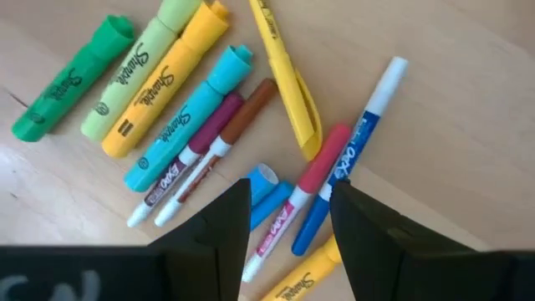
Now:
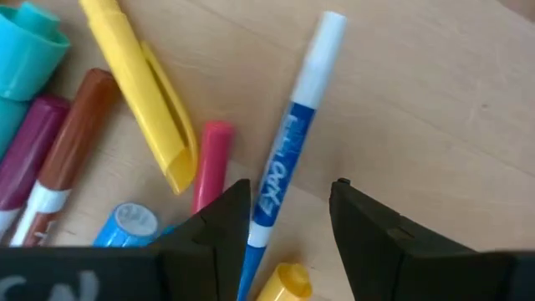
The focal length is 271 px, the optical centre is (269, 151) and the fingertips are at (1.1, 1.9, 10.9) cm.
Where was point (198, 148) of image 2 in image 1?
[323, 135]
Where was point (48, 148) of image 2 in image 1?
[228, 121]
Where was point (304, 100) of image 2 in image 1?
[373, 110]
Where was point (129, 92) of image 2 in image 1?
[288, 98]
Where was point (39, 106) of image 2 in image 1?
[230, 98]
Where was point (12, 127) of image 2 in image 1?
[213, 107]
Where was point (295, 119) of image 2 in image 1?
[365, 121]
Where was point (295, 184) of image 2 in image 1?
[360, 163]
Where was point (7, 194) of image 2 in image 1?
[202, 142]
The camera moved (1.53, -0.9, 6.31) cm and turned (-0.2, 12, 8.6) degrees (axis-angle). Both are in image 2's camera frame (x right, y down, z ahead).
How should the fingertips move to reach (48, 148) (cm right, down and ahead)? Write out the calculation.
In image 1: (228, 121)
Lens distortion: small
Corrected for the turn = (228, 121) rotated by (0.2, -12, -8.6) degrees = (163, 130)
Shift in x = 163 - 48 = 115 px
Pixels from centre = 163 - 269 = -106 px
Depth = (focal length * move right - pixels from centre * move ahead) / shift = (271 * 1.53 - (-106) * 6.31) / 115 = (414.63 - (-668.86)) / 115 = 1083.49 / 115 = 9.4 cm
Right of the camera = (x - centre x) * depth / focal length = (48 - 269) * 9.4 / 271 = -7.7 cm
Down from the camera = (y - centre y) * depth / focal length = (148 - 151) * 9.4 / 271 = -0.1 cm
From the fingertips = (right, down, depth) - fingertips = (-7.7, -0.1, 9.4) - (1.1, 1.9, 10.9) = (-8.8, -2.0, -1.5) cm
Between the fingers? no
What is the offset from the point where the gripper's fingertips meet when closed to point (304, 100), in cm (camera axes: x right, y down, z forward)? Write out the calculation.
In image 1: (373, 110)
Lens distortion: small
Corrected for the turn = (373, 110) rotated by (0.2, -12, -8.6) degrees = (305, 101)
Shift in x = 305 - 304 = 1 px, too small to triangulate
Depth ≈ 10.0 cm
Right of the camera = (x - centre x) * depth / focal length = (304 - 269) * 10.0 / 271 = 1.3 cm
Down from the camera = (y - centre y) * depth / focal length = (100 - 151) * 10.0 / 271 = -1.9 cm
From the fingertips = (right, down, depth) - fingertips = (1.3, -1.9, 10.0) - (1.1, 1.9, 10.9) = (0.2, -3.8, -0.9) cm
Between the fingers? no
